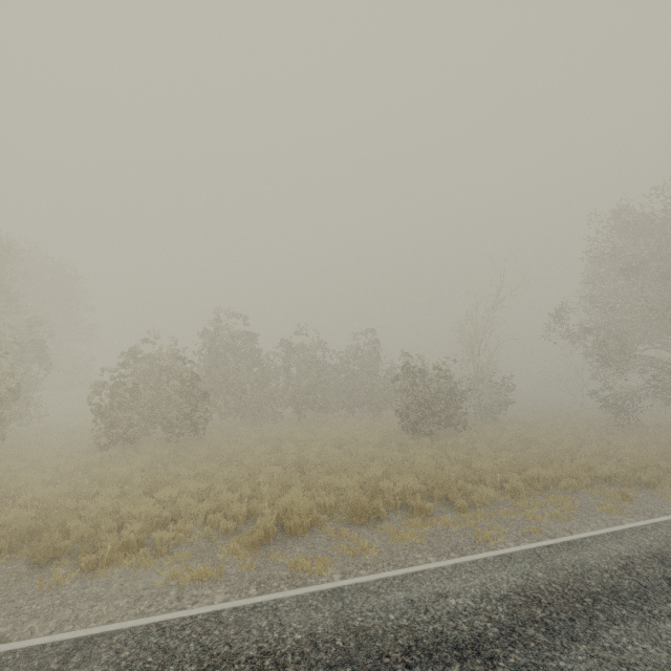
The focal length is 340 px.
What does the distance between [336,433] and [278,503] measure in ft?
36.6

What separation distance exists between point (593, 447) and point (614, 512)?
805 cm

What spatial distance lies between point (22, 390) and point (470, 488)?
22458 millimetres

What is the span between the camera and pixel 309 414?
28.0 metres

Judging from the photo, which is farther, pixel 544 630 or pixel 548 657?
pixel 544 630

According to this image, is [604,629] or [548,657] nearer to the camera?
[548,657]

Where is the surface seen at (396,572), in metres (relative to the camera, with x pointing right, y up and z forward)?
(1.09, -4.21, 5.95)

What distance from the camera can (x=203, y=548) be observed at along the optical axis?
276 inches

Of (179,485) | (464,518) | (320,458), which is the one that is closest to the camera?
(464,518)

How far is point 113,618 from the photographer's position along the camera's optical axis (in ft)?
16.3

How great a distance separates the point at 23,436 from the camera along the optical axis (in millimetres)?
17531

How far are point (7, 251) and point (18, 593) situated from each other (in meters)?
19.2

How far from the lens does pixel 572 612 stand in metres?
4.85

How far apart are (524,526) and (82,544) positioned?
971cm

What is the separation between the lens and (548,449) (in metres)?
16.7

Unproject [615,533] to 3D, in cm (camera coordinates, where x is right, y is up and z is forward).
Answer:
(629, -443, 752)

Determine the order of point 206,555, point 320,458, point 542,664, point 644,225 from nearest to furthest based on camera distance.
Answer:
point 542,664, point 206,555, point 320,458, point 644,225

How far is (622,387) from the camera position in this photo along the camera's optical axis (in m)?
22.2

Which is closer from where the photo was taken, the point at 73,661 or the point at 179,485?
the point at 73,661

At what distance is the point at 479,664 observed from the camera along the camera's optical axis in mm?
3957

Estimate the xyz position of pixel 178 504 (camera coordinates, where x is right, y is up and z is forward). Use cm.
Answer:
(-417, -450, 892)

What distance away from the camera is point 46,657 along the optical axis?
4.08m
